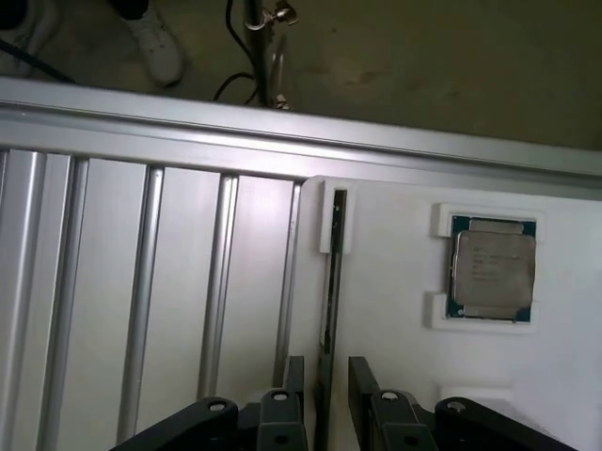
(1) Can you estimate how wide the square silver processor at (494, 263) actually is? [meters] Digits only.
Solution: 0.043
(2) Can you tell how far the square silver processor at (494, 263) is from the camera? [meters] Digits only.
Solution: 0.187
